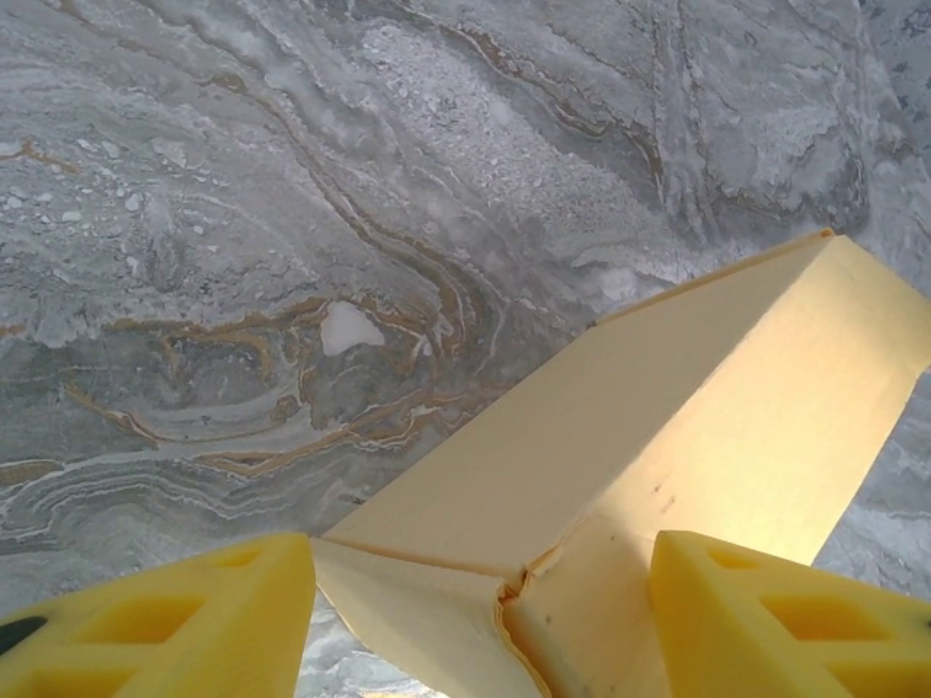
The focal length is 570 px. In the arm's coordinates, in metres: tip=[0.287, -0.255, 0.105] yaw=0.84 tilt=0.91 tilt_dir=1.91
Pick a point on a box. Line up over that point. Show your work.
Box: at (698, 394)
Going straight down, the gripper lands at: (479, 564)
Error right in the image ≈ 0.046 m
Error up in the image ≈ 0.031 m
Image right, in the arm's axes = (cos(yaw), sin(yaw)) = (cos(0.84), sin(0.84)) = (0.667, 0.745)
Image up, in the arm's axes = (-sin(yaw), cos(yaw)) = (-0.745, 0.667)
Move = error right · image right + error up · image up = 0.046 · (0.667, 0.745) + 0.031 · (-0.745, 0.667) = (0.008, 0.055) m
Target = tip + move = (0.287, -0.255) + (0.008, 0.055) = (0.295, -0.200) m
Distance to move = √(0.008² + 0.055²) = 0.056 m
Lined up before the move (within 0.02 m)? 0.056 ≥ 0.02, so no
